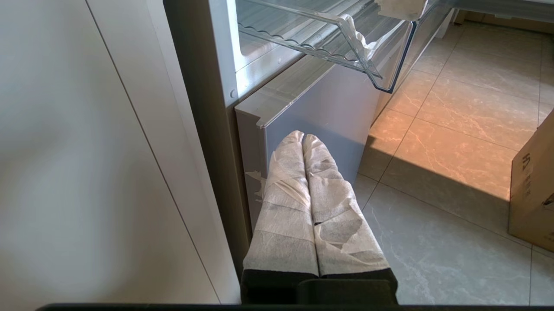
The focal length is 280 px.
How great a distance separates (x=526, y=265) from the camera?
1018 millimetres

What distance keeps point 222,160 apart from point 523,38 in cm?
294.9

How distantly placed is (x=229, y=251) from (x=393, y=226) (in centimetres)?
79.7

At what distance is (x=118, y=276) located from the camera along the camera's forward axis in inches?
13.00

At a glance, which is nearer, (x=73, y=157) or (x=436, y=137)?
(x=73, y=157)

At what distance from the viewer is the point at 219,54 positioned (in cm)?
30.8

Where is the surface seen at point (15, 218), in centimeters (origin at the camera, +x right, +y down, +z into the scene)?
(-19.7, 4.4, 21.3)

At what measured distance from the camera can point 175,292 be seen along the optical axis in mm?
456

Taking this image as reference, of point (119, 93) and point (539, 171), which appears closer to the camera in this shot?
point (119, 93)

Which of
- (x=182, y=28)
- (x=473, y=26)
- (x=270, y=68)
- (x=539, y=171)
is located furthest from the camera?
(x=473, y=26)

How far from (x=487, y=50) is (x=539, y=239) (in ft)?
5.584

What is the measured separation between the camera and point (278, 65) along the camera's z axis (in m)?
0.411

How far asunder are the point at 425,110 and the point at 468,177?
507 mm

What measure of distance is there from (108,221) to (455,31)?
290.4 cm

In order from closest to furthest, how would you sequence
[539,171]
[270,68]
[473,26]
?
[270,68] → [539,171] → [473,26]

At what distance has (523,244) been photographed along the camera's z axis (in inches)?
42.18

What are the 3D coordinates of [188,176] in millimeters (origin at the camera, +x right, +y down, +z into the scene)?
(-116, 21, 373)

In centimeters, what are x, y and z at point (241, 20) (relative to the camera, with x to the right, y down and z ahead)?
(-4.2, -16.7, 33.7)

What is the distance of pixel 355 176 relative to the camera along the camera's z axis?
1107 millimetres

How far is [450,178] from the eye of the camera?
1296mm

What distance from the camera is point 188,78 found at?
0.329m

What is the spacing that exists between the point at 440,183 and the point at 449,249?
32.6cm

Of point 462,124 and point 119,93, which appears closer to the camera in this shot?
point 119,93
